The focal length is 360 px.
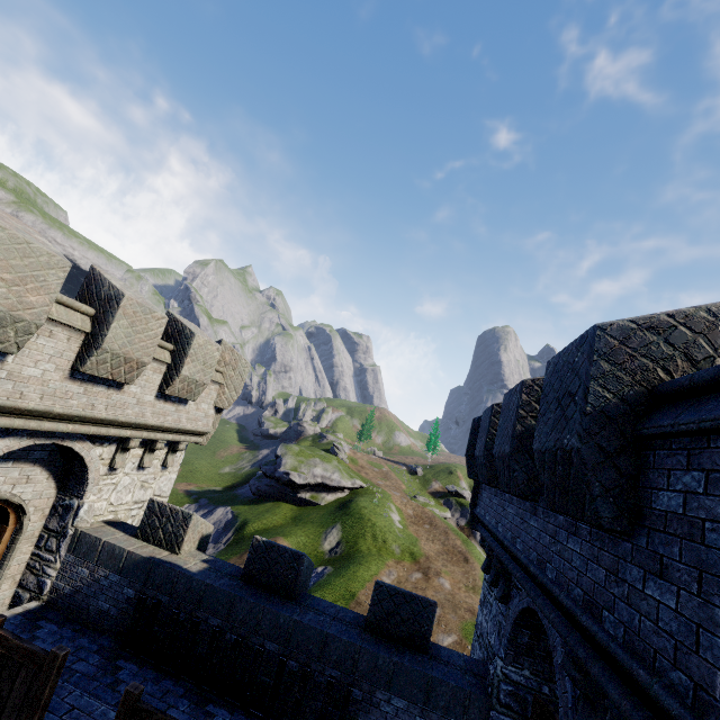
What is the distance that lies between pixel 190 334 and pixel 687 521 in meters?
10.4

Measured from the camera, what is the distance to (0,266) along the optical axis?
542 centimetres

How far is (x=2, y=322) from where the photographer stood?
566cm

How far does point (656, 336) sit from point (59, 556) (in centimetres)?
1207

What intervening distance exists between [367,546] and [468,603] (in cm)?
1116

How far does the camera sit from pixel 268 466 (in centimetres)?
5194

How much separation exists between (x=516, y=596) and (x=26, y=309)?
9946mm

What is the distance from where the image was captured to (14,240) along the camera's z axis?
217 inches

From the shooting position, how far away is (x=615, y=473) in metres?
3.05

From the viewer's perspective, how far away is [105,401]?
27.0 feet

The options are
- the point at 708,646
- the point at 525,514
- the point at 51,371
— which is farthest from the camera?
the point at 51,371

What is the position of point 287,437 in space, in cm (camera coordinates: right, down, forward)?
(-1541, 1636, 7644)

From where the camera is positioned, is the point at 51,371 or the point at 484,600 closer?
the point at 51,371

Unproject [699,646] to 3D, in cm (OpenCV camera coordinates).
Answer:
(197, 166, 209)

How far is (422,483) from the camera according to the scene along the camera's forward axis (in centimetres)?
6738

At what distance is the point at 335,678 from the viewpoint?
684cm

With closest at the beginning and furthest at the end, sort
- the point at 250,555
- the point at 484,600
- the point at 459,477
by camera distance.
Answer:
the point at 250,555
the point at 484,600
the point at 459,477

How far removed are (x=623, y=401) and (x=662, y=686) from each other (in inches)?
77.7

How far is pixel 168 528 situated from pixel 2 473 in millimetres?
3562

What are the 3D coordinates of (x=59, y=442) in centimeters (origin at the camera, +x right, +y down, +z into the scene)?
(-654, 180, 782)

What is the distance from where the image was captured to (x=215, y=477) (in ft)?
213

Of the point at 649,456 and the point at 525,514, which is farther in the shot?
the point at 525,514

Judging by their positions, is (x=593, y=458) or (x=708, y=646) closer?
(x=708, y=646)
